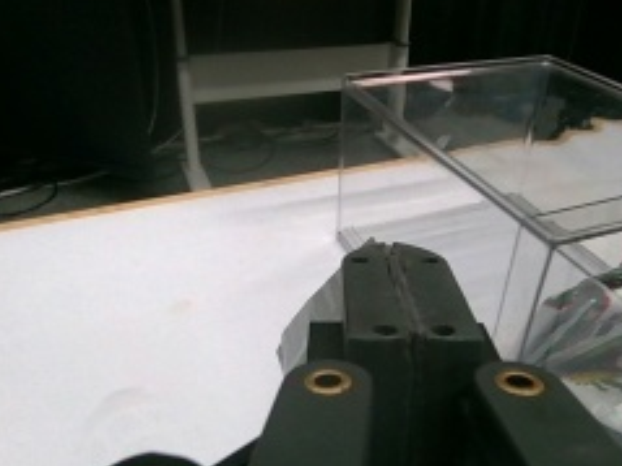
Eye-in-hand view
How far is pixel x=94, y=464 from where the picture was taken (mm)?
Approximately 285 mm.

distance from camera to pixel x=425, y=451 (mm)?
The depth is 81 mm.

Pixel x=94, y=464 from pixel x=430, y=454, distance (mm)?
256 mm

How far is it from pixel x=396, y=376 over to pixel x=337, y=402 (mm)?
It comes to 17 mm.

What's the depth to pixel x=337, y=402 (mm)?
66 mm.

